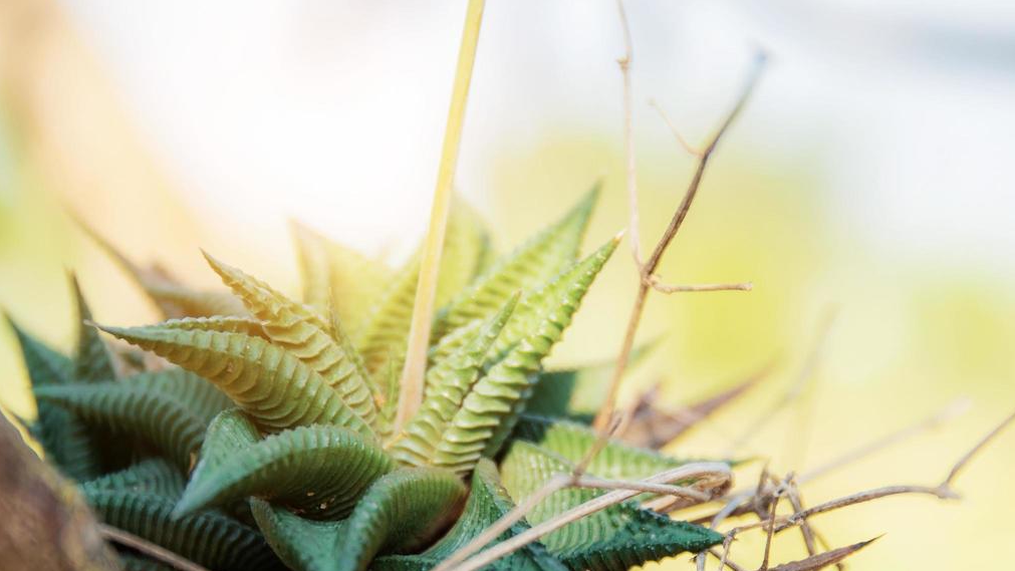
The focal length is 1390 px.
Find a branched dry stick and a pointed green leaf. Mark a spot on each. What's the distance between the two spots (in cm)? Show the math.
Branched dry stick: at (474, 564), depth ≈ 22.1 cm
Pointed green leaf: at (246, 371), depth ≈ 23.3 cm
Difference across the image ≈ 4.9 cm
Depth difference = 23.3 - 22.1 = 1.2 cm
Straight-line distance = √(difference across the image² + depth difference²) = √(4.9² + 1.2²) = 5.0 cm
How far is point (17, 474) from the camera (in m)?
0.185
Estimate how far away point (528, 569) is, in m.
0.229
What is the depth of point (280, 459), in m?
0.222
